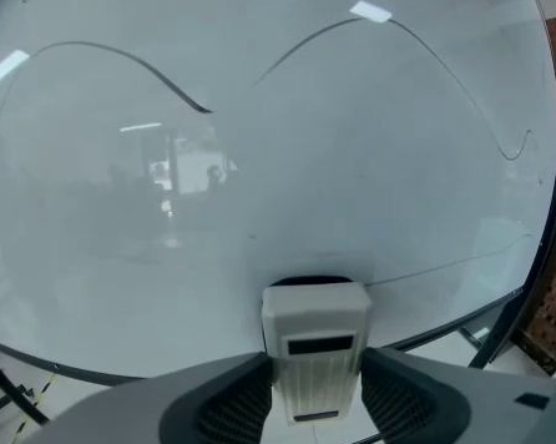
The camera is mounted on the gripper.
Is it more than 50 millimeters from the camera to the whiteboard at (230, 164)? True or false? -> True
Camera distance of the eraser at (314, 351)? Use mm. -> Around 71 millimeters
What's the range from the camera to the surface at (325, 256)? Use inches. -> Around 4.6 inches
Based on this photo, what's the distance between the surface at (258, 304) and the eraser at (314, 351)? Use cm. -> Around 5.7 centimeters
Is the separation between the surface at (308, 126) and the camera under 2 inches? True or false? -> False
